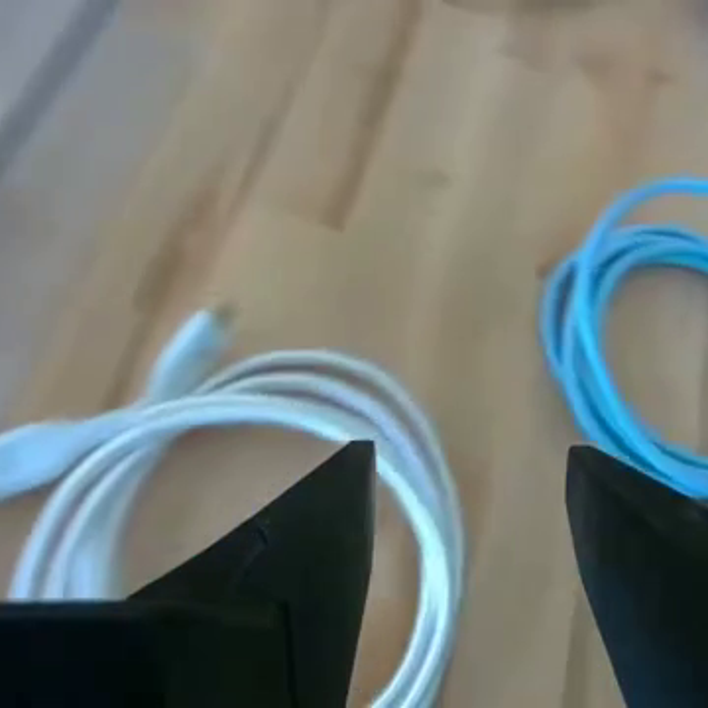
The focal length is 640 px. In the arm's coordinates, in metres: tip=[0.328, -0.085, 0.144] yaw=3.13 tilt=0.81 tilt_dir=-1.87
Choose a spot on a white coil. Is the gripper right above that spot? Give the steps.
White coil: at (242, 463)
Spot straight below the gripper: (338, 563)
Gap right in the picture ≈ -0.036 m
Gap up in the picture ≈ 0.033 m
Picture right, in the arm's axes = (cos(yaw), sin(yaw)) = (cos(3.13), sin(3.13)) = (-1.000, 0.012)
Picture up, in the arm's axes = (-sin(yaw), cos(yaw)) = (-0.012, -1.000)
Move = gap right × picture right + gap up × picture up = -0.036 × (-1.000, 0.012) + 0.033 × (-0.012, -1.000) = (0.036, -0.033) m
Target = tip + move = (0.328, -0.085) + (0.036, -0.033) = (0.364, -0.118) m
Length of the move = √(0.036² + (-0.033)²) = 0.049 m
Lined up (within 0.02 m)? 0.049 ≥ 0.02, so no
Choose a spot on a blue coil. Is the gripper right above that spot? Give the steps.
Blue coil: at (695, 345)
Spot straight below the gripper: (338, 563)
Gap right in the picture ≈ 0.165 m
Gap up in the picture ≈ 0.103 m
Picture right, in the arm's axes = (cos(yaw), sin(yaw)) = (cos(3.13), sin(3.13)) = (-1.000, 0.012)
Picture up, in the arm's axes = (-sin(yaw), cos(yaw)) = (-0.012, -1.000)
Move = gap right × picture right + gap up × picture up = 0.165 × (-1.000, 0.012) + 0.103 × (-0.012, -1.000) = (-0.166, -0.101) m
Target = tip + move = (0.328, -0.085) + (-0.166, -0.101) = (0.162, -0.186) m
Length of the move = √((-0.166)² + (-0.101)²) = 0.194 m
Lined up (within 0.02 m)? 0.194 ≥ 0.02, so no
